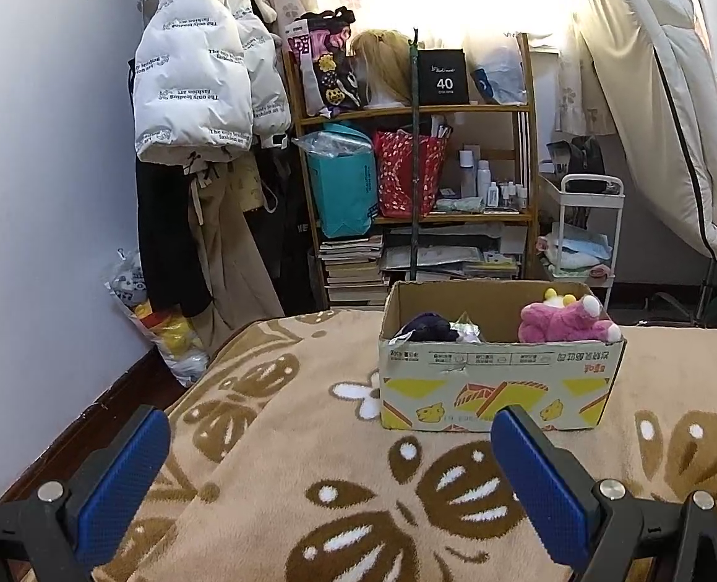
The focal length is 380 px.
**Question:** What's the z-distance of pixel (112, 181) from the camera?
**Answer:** 39.8 inches.

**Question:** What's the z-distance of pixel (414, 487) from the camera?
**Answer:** 12.4 inches.

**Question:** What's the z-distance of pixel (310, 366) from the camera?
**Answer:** 19.7 inches.

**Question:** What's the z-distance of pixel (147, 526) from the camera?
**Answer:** 11.0 inches.

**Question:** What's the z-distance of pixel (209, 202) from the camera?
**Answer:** 39.5 inches.

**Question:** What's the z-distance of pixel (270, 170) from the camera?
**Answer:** 47.5 inches.

